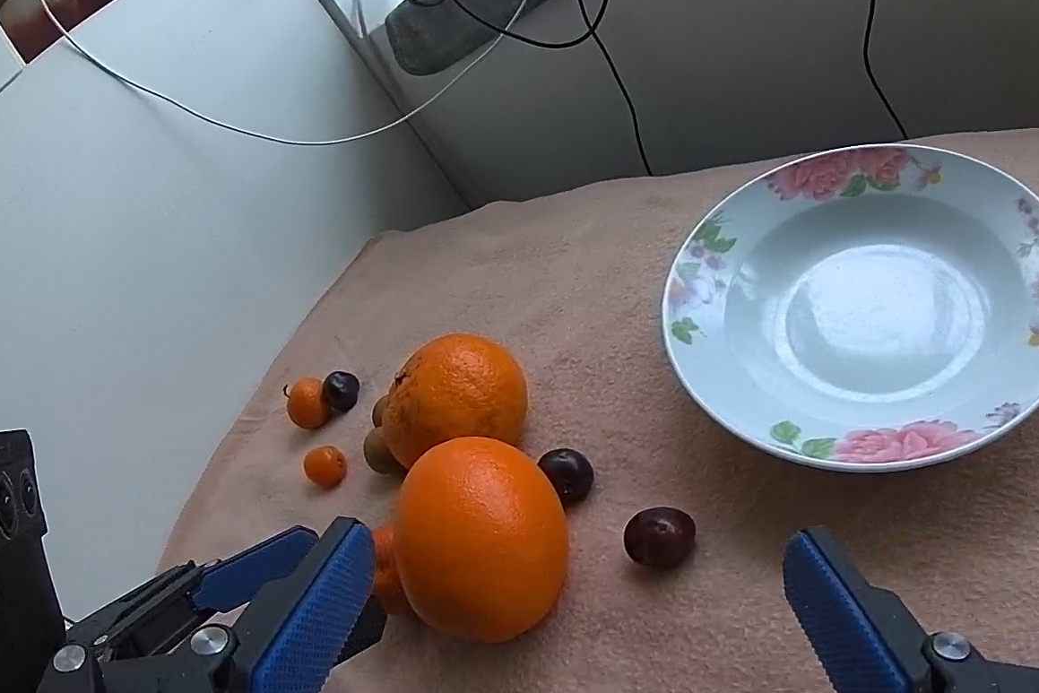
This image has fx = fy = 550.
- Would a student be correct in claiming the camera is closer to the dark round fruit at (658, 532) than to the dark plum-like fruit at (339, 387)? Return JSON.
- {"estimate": "yes"}
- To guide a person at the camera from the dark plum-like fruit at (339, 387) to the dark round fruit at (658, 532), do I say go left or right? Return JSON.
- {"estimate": "right"}
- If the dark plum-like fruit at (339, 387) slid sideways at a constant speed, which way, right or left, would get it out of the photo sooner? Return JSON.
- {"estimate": "left"}
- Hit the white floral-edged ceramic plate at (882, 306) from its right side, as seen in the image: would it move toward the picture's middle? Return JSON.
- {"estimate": "yes"}
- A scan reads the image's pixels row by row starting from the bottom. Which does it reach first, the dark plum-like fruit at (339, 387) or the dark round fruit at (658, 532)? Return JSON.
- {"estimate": "the dark round fruit"}
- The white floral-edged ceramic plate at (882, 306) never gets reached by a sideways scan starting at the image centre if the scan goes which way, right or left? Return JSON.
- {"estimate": "left"}
